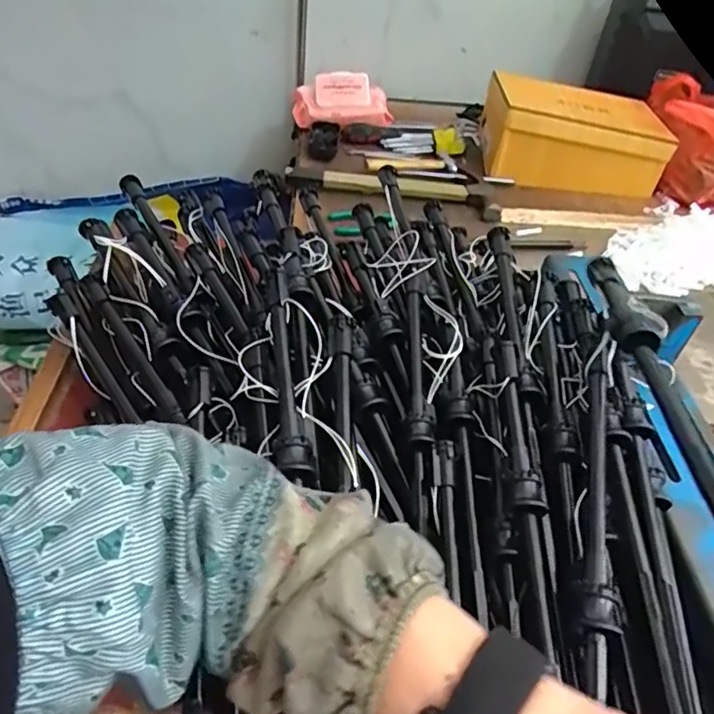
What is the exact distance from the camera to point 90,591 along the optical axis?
192mm

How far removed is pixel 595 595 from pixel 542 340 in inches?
8.16

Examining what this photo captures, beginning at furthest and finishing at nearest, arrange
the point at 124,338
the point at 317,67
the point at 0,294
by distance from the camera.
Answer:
the point at 0,294, the point at 317,67, the point at 124,338

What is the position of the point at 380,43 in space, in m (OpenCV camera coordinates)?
(0.046, -0.604, 1.129)

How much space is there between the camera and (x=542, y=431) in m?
0.434

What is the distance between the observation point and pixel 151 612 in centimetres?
22.0

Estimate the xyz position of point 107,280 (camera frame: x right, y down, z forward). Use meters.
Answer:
(-0.238, -0.073, 0.561)

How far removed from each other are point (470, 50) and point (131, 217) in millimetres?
868

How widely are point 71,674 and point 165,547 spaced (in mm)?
50

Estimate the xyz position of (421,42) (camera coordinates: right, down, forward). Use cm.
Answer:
(12.6, -61.5, 114.7)

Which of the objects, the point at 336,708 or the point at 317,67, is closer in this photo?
the point at 336,708

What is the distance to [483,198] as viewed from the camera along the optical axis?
0.899 m

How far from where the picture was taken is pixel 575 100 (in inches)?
37.70

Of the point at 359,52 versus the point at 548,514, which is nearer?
the point at 548,514

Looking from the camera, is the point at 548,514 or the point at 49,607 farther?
the point at 548,514

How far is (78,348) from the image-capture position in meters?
0.505

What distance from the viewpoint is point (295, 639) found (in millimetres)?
212

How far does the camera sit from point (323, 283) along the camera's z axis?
1.813 feet

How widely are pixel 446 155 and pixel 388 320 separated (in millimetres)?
586

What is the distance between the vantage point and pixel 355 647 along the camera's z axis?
21.4cm

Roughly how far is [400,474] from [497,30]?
1.047m

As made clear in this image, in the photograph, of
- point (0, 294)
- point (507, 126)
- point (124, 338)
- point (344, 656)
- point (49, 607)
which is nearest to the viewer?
point (49, 607)
